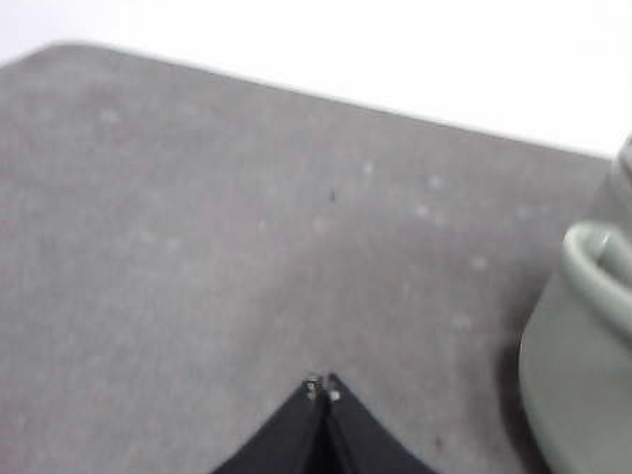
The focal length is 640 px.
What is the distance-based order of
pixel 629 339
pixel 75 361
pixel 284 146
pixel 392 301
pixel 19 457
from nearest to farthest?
1. pixel 629 339
2. pixel 19 457
3. pixel 75 361
4. pixel 392 301
5. pixel 284 146

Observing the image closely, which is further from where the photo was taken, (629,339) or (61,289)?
(61,289)

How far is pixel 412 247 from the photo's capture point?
473 mm

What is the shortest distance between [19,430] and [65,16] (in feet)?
1.934

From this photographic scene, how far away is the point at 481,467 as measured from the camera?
0.968 feet

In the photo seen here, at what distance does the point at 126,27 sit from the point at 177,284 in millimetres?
467

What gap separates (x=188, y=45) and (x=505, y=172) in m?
0.382

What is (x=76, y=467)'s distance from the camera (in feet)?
0.833

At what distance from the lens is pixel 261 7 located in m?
0.723

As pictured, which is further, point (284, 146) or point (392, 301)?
point (284, 146)

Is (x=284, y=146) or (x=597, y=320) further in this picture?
(x=284, y=146)

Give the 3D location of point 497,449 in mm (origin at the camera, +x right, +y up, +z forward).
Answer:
(88, -103, 307)

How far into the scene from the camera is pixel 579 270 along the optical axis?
220 mm

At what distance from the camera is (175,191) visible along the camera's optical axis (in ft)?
1.559

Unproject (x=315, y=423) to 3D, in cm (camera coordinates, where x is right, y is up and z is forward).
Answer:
(0.0, -3.2, 10.7)

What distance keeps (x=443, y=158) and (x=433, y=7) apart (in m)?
0.184

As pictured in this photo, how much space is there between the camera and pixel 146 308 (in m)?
0.349

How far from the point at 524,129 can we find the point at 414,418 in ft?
1.821

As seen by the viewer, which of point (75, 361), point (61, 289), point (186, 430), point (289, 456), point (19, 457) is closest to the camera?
point (289, 456)

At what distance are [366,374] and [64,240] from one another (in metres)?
0.200

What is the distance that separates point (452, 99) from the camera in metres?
0.769

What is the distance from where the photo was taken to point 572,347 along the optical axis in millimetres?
263

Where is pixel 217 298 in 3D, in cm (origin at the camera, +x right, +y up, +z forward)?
(-5.7, -3.6, 37.0)
